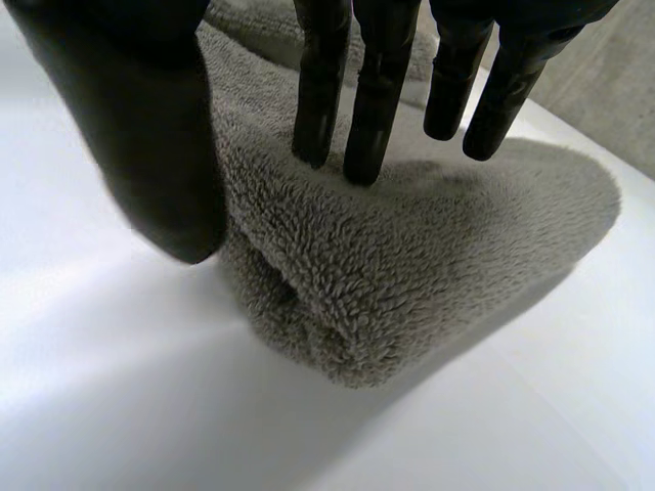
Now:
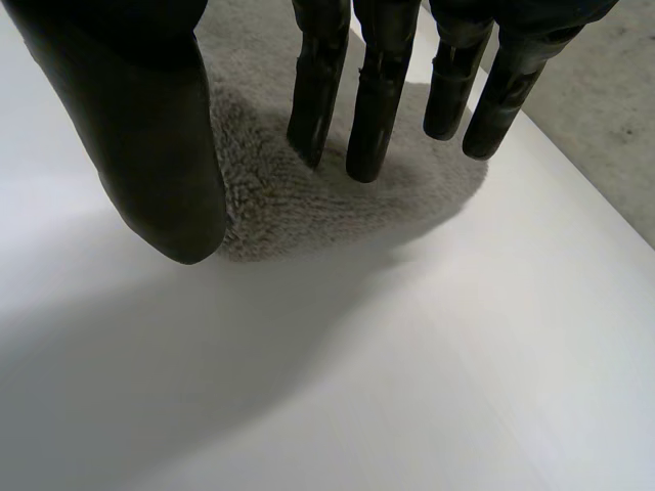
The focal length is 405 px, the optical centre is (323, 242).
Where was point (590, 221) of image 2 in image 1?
out of view
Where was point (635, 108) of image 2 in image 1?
out of view
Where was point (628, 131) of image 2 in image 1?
out of view
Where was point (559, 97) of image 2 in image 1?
[635, 121]
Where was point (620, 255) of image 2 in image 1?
out of view
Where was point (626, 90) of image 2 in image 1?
out of view
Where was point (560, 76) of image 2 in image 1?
[632, 98]
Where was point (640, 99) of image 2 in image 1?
out of view
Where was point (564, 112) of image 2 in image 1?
[645, 135]
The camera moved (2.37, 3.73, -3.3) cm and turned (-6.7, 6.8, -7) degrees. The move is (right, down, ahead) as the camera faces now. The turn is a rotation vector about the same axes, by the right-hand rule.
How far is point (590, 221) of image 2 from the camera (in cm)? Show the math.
In image 1: out of view, so can't triangulate
Depth ≈ 47.0 cm
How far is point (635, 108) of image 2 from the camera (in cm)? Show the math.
In image 1: out of view, so can't triangulate
Depth ≈ 55.1 cm
